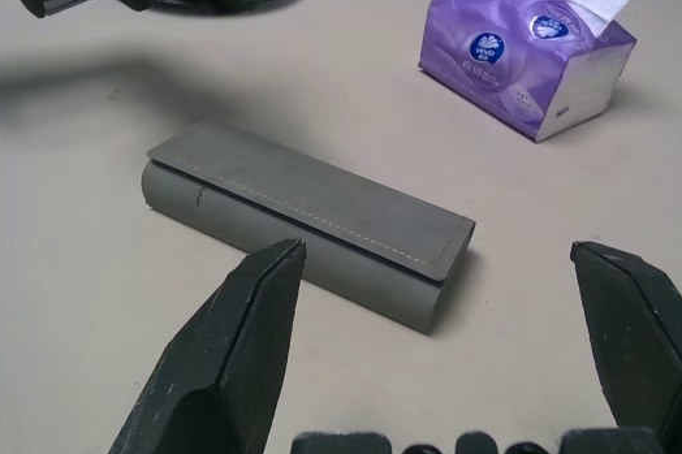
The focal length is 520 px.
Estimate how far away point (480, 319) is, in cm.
22.9
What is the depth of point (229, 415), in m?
0.080
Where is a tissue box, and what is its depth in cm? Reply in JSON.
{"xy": [505, 42], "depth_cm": 34.1}
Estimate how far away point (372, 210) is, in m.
0.233
